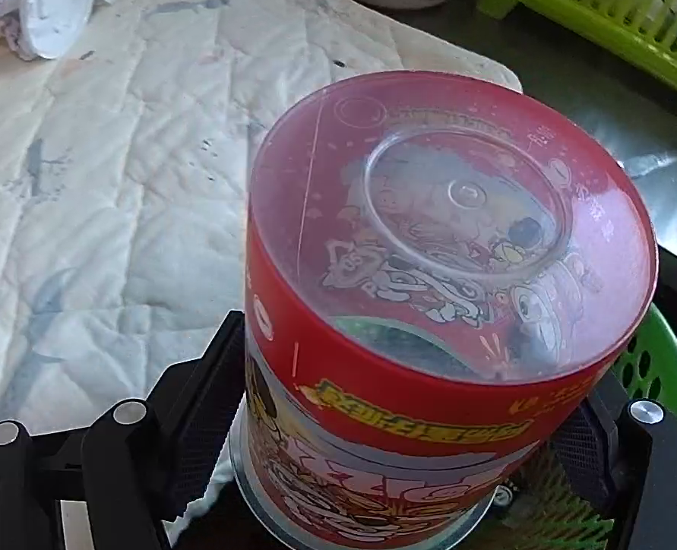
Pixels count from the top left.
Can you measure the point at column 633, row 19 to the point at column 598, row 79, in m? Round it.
Just about 0.08 meters.

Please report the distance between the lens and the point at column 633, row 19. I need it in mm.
That's 349 millimeters.

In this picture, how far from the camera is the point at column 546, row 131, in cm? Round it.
The camera is 6 centimeters from the point at column 546, row 131.

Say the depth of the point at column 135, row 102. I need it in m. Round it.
I'd say 0.28 meters.

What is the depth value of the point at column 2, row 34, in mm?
Close to 283 millimeters.

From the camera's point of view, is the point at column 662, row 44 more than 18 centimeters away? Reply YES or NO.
YES

